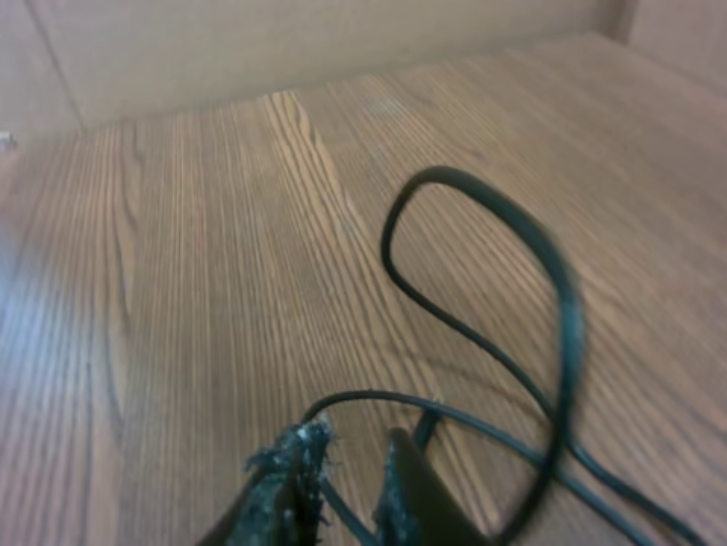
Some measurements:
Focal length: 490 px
Looking at the point at (x=336, y=446) and the point at (x=132, y=160), what sits nearer the lens is the point at (x=336, y=446).
The point at (x=165, y=103) and the point at (x=21, y=487) differ in depth, and the closer of them is the point at (x=21, y=487).
Comparing how far the point at (x=47, y=463) and the point at (x=515, y=243) are from the camera, the nearer is the point at (x=47, y=463).
The z-distance from the camera to the point at (x=353, y=514) is 21 cm.
Measured in 3D, the distance from the point at (x=132, y=160) to the point at (x=336, y=446) is 36 cm.
Between the point at (x=47, y=463) and the point at (x=165, y=103), the distance is 40 cm.
distance from the point at (x=515, y=243) to the point at (x=353, y=514) is roughly 20 cm
